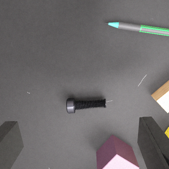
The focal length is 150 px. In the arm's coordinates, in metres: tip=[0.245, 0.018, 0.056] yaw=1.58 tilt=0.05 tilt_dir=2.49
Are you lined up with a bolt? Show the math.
Bolt: at (83, 104)
Where the gripper would land: (85, 79)
Offset right in the image ≈ -0.003 m
Offset up in the image ≈ -0.027 m
Image right, in the arm's axes = (cos(yaw), sin(yaw)) = (cos(1.58), sin(1.58)) = (-0.009, 1.000)
Image up, in the arm's axes = (-sin(yaw), cos(yaw)) = (-1.000, -0.009)
Move = offset right · image right + offset up · image up = -0.003 · (-0.009, 1.000) + (-0.027) · (-1.000, -0.009) = (0.027, -0.003) m
New position = tip + move = (0.245, 0.018) + (0.027, -0.003) = (0.272, 0.015) m
Length of the move = √(0.027² + (-0.003)²) = 0.027 m
Lined up (within 0.02 m)? 0.027 ≥ 0.02, so no
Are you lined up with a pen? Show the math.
Pen: at (157, 30)
Where the gripper would land: (85, 79)
Offset right in the image ≈ 0.081 m
Offset up in the image ≈ 0.053 m
Image right, in the arm's axes = (cos(yaw), sin(yaw)) = (cos(1.58), sin(1.58)) = (-0.009, 1.000)
Image up, in the arm's axes = (-sin(yaw), cos(yaw)) = (-1.000, -0.009)
Move = offset right · image right + offset up · image up = 0.081 · (-0.009, 1.000) + 0.053 · (-1.000, -0.009) = (-0.054, 0.081) m
New position = tip + move = (0.245, 0.018) + (-0.054, 0.081) = (0.191, 0.099) m
Length of the move = √((-0.054)² + 0.081²) = 0.097 m
Lined up (within 0.02 m)? 0.097 ≥ 0.02, so no
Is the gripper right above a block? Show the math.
Block: at (116, 155)
Where the gripper would land: (85, 79)
Offset right in the image ≈ 0.032 m
Offset up in the image ≈ -0.083 m
Image right, in the arm's axes = (cos(yaw), sin(yaw)) = (cos(1.58), sin(1.58)) = (-0.009, 1.000)
Image up, in the arm's axes = (-sin(yaw), cos(yaw)) = (-1.000, -0.009)
Move = offset right · image right + offset up · image up = 0.032 · (-0.009, 1.000) + (-0.083) · (-1.000, -0.009) = (0.083, 0.033) m
New position = tip + move = (0.245, 0.018) + (0.083, 0.033) = (0.328, 0.051) m
Length of the move = √(0.083² + 0.033²) = 0.089 m
Lined up (within 0.02 m)? 0.089 ≥ 0.02, so no
